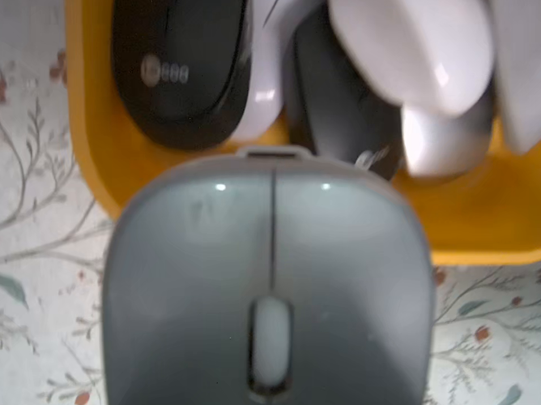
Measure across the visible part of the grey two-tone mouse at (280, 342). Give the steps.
Physical size ≈ 5.2 cm
Opposite edges: (103, 342), (428, 343)
Apparent size = √((428 − 103)² + (343 − 342)²) = 325 px
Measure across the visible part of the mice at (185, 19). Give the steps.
Physical size ≈ 5.3 cm
Opposite edges: (113, 19), (246, 19)
Apparent size = 246 − 113 = 133 px
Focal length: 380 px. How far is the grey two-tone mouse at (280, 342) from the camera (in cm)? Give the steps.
Distance from the camera = focal length × physical size / apparent size = 380 × 5.2 / 325 = 6.1 cm
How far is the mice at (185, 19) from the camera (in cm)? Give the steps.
Distance from the camera = focal length × physical size / apparent size = 380 × 5.3 / 133 = 15.1 cm
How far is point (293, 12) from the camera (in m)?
0.161
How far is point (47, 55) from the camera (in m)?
0.186
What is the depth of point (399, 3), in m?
0.144
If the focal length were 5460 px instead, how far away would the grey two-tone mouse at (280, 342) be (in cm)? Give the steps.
Distance from the camera = focal length × physical size / apparent size = 5460 × 5.2 / 325 = 87.4 cm
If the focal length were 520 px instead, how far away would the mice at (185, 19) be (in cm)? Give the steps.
Distance from the camera = focal length × physical size / apparent size = 520 × 5.3 / 133 = 20.7 cm
